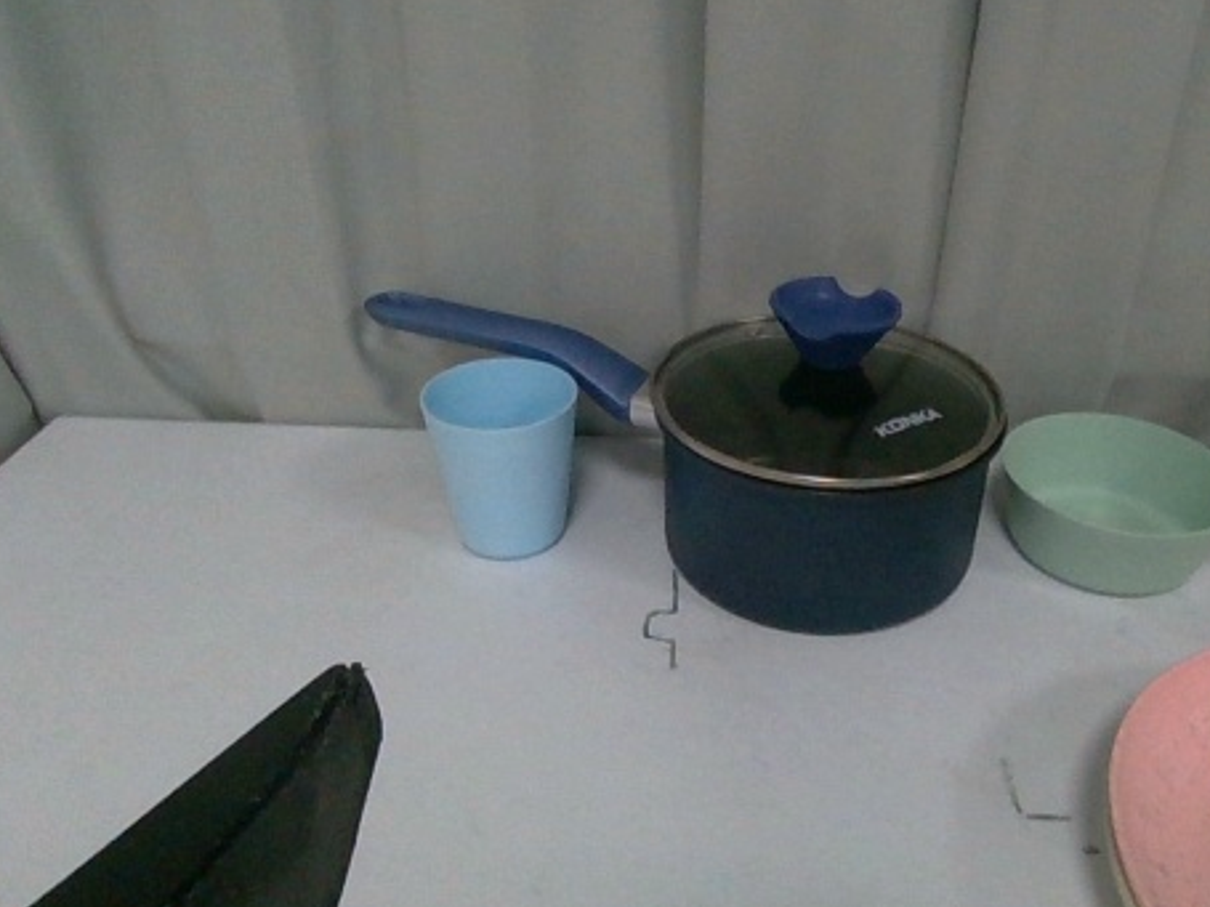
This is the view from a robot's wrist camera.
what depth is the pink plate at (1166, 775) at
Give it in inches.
16.0in.
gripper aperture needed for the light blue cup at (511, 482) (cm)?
6.3cm.
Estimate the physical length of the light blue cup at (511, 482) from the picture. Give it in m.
0.104m.
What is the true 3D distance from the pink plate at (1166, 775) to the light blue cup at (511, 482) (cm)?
31.3cm.
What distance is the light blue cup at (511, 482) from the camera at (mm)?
518mm.
